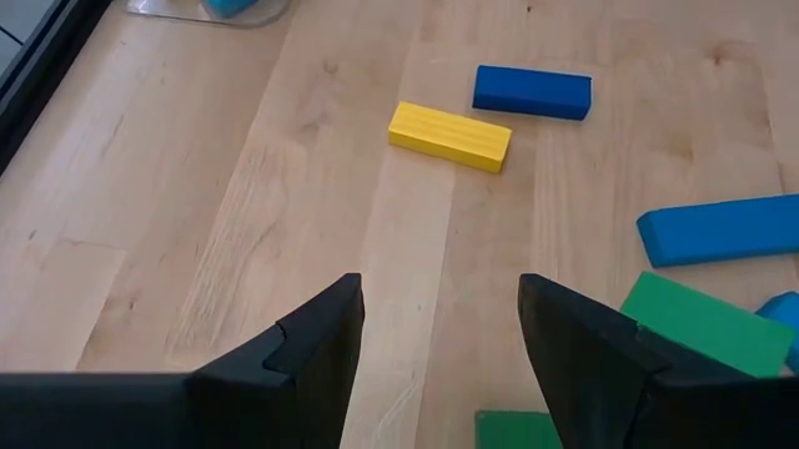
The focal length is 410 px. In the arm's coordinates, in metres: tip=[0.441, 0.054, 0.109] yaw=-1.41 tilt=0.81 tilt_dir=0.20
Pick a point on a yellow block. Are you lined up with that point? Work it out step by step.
Yellow block: at (442, 135)
Spot straight below the gripper: (431, 359)
Error right in the image ≈ 0.009 m
Error up in the image ≈ 0.127 m
Image right, in the arm's axes = (cos(yaw), sin(yaw)) = (cos(-1.41), sin(-1.41)) = (0.160, -0.987)
Image up, in the arm's axes = (-sin(yaw), cos(yaw)) = (0.987, 0.160)
Move = error right · image right + error up · image up = 0.009 · (0.160, -0.987) + 0.127 · (0.987, 0.160) = (0.127, 0.011) m
Target = tip + move = (0.441, 0.054) + (0.127, 0.011) = (0.568, 0.065) m
Length of the move = √(0.127² + 0.011²) = 0.127 m
Lined up (within 0.02 m)? 0.127 ≥ 0.02, so no
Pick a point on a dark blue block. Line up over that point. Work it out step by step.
Dark blue block: at (775, 312)
Spot straight below the gripper: (431, 359)
Error right in the image ≈ 0.166 m
Error up in the image ≈ 0.019 m
Image right, in the arm's axes = (cos(yaw), sin(yaw)) = (cos(-1.41), sin(-1.41)) = (0.160, -0.987)
Image up, in the arm's axes = (-sin(yaw), cos(yaw)) = (0.987, 0.160)
Move = error right · image right + error up · image up = 0.166 · (0.160, -0.987) + 0.019 · (0.987, 0.160) = (0.045, -0.161) m
Target = tip + move = (0.441, 0.054) + (0.045, -0.161) = (0.486, -0.107) m
Length of the move = √(0.045² + (-0.161)²) = 0.167 m
Lined up before moving (within 0.02 m)? 0.167 ≥ 0.02, so no
